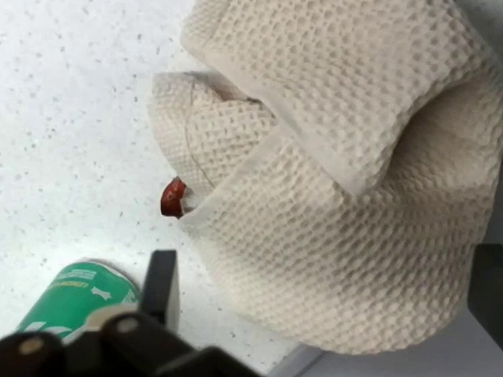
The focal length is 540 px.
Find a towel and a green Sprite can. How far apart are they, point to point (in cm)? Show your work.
Towel: at (331, 144), depth ≈ 19.9 cm
Green Sprite can: at (89, 286), depth ≈ 30.0 cm
Difference across the image ≈ 13.1 cm
Depth difference = 30.0 − 19.9 = 10.1 cm
Total distance = √(difference across the image² + depth difference²) = √(13.1² + 10.1²) = 16.5 cm
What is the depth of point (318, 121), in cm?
20.3
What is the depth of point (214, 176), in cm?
24.5
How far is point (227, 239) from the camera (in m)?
0.255
